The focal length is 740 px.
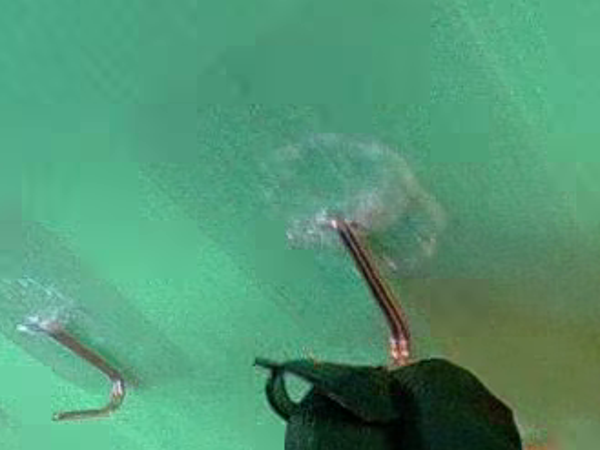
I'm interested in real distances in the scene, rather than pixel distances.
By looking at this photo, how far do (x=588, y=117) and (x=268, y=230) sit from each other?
0.051 m

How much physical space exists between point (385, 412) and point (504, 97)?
0.038 meters

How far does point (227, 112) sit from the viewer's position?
101mm

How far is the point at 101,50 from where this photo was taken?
0.334ft

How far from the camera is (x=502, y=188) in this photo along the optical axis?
0.306ft

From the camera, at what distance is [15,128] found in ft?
0.397

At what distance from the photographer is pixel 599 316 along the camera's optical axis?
102 millimetres

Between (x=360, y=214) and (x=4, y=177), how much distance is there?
0.067 metres

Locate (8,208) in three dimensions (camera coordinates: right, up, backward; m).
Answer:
(-0.055, 0.003, -0.140)

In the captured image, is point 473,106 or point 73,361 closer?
point 473,106

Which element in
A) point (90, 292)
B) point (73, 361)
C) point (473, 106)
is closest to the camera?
point (473, 106)

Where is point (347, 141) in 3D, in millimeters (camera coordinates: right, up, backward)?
(6, 11, -97)

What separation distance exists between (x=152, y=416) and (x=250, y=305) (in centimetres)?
7.2

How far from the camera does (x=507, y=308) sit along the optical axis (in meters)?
0.108

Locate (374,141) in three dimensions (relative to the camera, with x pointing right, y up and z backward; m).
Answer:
(0.009, 0.011, -0.096)

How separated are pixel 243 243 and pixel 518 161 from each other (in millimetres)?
48

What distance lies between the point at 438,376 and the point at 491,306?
0.023 meters

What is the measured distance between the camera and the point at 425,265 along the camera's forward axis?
107mm

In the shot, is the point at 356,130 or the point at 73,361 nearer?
the point at 356,130

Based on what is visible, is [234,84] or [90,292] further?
[90,292]

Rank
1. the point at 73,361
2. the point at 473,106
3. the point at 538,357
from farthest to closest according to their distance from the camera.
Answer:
the point at 73,361 → the point at 538,357 → the point at 473,106

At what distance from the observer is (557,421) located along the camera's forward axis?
0.400ft

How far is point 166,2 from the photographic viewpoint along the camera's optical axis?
0.092 meters
